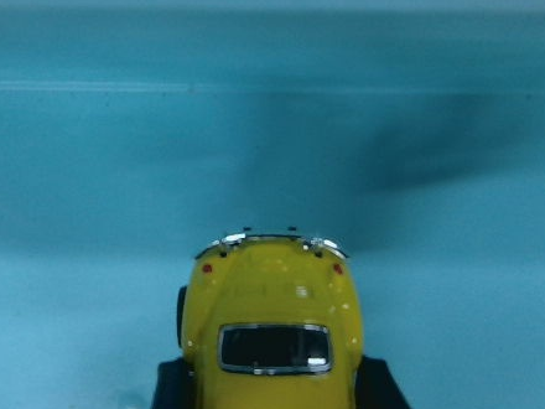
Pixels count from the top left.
Query: How far away from the viewer does pixel (201,263) sit? In inches, please. A rough figure will do.
Result: 6
Query: what depth is pixel (248,191) at
In inches, please. A rough figure will do.
Result: 7
Query: depth from camera for pixel (84,350)
In inches, please. A rough figure will do.
Result: 8
